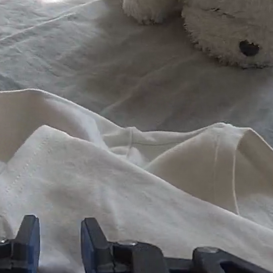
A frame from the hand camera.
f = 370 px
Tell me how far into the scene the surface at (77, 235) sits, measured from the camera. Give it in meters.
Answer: Close to 0.160 m.
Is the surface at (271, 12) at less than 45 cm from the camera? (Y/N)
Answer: Y.
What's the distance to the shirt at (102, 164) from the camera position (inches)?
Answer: Looks like 7.4 in.
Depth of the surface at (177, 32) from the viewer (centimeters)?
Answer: The surface at (177, 32) sits about 40.3 cm away.
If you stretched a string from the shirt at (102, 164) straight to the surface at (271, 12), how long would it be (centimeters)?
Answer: Somewhere around 25.0 cm.
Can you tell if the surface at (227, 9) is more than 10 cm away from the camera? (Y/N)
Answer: Y.
